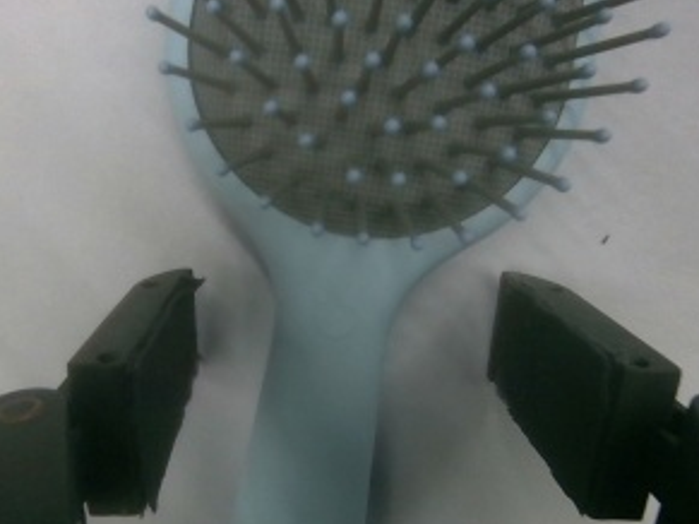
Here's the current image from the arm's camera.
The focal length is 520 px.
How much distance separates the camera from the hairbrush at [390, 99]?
About 85 millimetres
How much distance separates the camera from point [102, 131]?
About 114 millimetres
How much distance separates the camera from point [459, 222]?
About 89 millimetres
